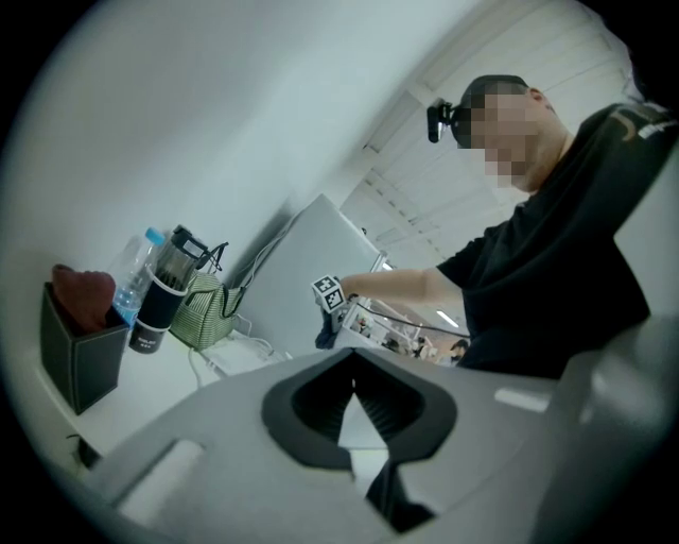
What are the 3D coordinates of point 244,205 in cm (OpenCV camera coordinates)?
(-31.6, -19.9, 43.6)

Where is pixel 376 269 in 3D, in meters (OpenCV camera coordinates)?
(0.180, 0.002, 0.921)

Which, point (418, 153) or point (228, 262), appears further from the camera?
point (418, 153)

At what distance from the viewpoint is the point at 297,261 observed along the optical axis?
697 mm

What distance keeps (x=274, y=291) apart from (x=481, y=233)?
99.72 inches

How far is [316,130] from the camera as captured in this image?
1.583 feet

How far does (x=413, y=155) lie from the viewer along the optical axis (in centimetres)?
150.1

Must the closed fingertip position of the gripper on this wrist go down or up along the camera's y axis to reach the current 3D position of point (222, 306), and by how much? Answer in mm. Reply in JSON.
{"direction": "down", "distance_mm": 47}

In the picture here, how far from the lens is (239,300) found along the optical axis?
0.458m

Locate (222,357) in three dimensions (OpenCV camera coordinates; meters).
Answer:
(-0.309, 0.223, 0.315)

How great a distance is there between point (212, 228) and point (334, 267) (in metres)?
0.547

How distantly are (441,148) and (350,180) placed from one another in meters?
1.012

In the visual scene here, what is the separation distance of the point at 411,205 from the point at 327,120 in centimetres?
200.1

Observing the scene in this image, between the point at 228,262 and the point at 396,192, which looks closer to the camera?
the point at 228,262

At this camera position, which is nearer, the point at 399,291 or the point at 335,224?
the point at 399,291

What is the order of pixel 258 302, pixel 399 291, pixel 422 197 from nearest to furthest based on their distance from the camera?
pixel 399 291 < pixel 258 302 < pixel 422 197

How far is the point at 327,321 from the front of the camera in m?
0.492

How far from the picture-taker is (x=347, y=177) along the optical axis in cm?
150.1

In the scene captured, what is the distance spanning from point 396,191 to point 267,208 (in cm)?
199.8

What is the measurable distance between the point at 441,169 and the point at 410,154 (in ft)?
1.289

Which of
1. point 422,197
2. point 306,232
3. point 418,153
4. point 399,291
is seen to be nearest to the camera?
point 399,291

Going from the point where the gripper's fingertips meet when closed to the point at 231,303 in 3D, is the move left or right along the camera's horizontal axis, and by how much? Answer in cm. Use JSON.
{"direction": "left", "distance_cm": 35.1}

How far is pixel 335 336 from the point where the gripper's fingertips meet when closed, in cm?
45.2

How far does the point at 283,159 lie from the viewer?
1.503 feet

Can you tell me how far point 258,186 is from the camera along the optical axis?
0.436 metres

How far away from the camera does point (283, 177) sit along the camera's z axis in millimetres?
557

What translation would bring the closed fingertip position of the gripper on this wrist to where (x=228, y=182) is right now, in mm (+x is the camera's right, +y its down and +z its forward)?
(-283, -259, 192)
